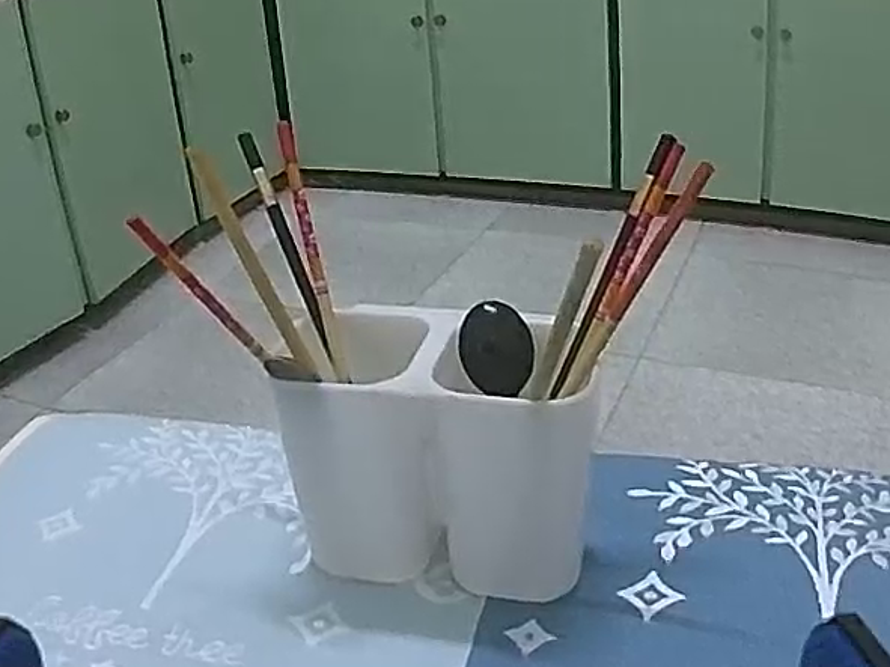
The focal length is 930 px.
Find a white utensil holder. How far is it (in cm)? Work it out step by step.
Location: (407, 456)
Edge pixels: (281, 432), (590, 468)
Span in pixels = √((590 - 281)² + (468 - 432)²) = 311 px
Actual span ≈ 14.4 cm
Depth = focal length × actual span / span in pixels = 930 × 14.4 / 311 = 43.1 cm
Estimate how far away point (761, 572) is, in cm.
44.5
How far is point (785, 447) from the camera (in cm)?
136.9
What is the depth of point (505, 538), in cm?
42.9
